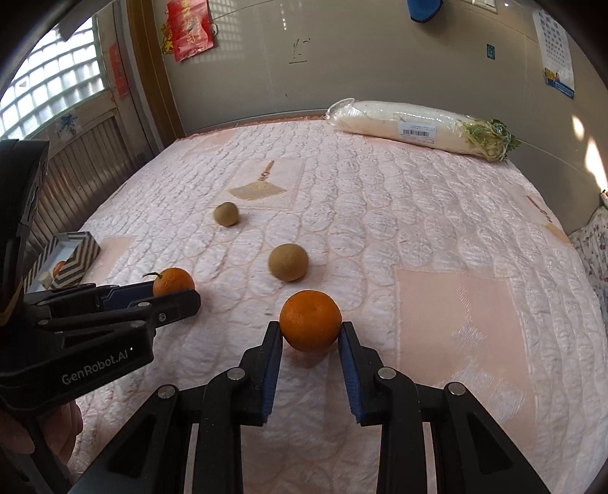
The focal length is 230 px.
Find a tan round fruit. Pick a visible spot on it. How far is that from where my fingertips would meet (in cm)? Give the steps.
Where the fingertips would meet: at (307, 334), depth ≈ 12.9 cm
Tan round fruit: at (288, 261), depth ≈ 15.5 cm
Ahead = object depth − fingertip depth = 15.5 − 12.9 = 2.6 cm
Right of the fingertips ≈ -1.2 cm
Down from the fingertips ≈ -4.2 cm
Distance = √(ahead² + right² + down²) = √(2.6² + (-1.2)² + (-4.2)²) = 5.1 cm
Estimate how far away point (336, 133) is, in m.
0.376
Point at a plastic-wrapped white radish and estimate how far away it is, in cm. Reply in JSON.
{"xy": [404, 122], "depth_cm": 28.5}
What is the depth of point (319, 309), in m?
0.111
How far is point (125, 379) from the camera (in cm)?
12.4
